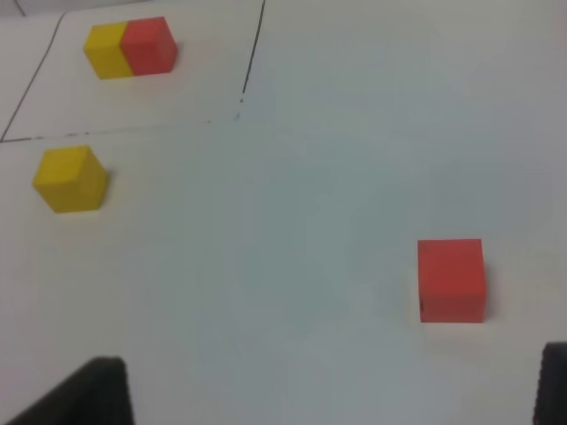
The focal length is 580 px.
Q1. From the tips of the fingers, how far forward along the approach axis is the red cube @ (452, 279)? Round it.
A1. 21 cm

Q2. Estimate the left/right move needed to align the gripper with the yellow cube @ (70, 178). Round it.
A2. left 18 cm

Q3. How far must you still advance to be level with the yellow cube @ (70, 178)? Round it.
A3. 35 cm

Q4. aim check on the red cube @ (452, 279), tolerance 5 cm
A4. no

